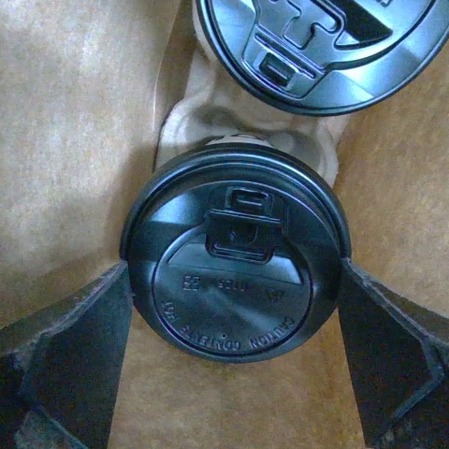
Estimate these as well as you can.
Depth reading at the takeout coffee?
Approximately 142 mm
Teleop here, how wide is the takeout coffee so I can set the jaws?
Approximately 77 mm
